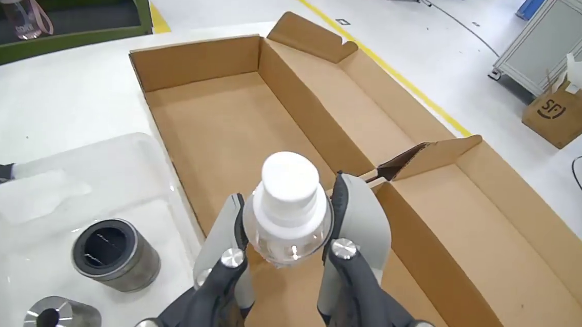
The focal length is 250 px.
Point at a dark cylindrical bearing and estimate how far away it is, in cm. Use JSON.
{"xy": [110, 252], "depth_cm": 22.2}
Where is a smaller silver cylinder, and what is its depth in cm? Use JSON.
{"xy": [55, 320], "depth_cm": 18.7}
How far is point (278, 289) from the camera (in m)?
0.267
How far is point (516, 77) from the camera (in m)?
1.927
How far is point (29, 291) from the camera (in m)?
0.225
